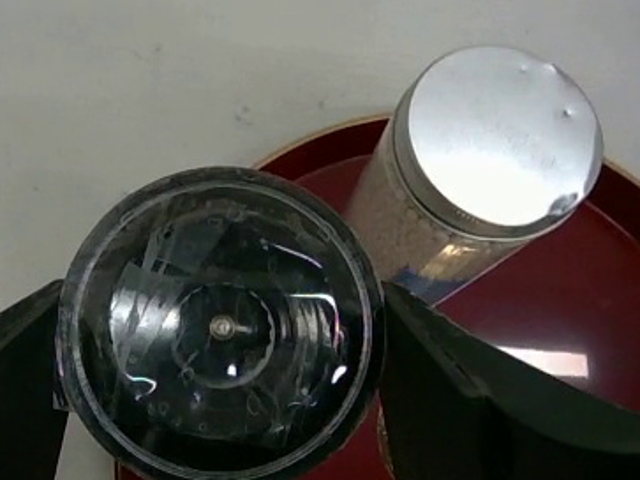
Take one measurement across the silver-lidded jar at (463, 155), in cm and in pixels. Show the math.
Actual size ~ 5.5 cm
Edges: (416, 82), (521, 246)
Size in pixels = sqrt((521 - 416)**2 + (246 - 82)**2) = 195 px
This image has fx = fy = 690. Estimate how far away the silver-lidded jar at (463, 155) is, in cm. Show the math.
Distance = focal length * actual size / size in pixels = 690 * 5.5 / 195 = 19.5 cm
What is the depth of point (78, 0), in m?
0.376
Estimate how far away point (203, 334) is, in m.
0.132
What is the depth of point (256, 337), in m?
0.133
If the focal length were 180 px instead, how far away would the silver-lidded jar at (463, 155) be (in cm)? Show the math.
Distance = focal length * actual size / size in pixels = 180 * 5.5 / 195 = 5.1 cm
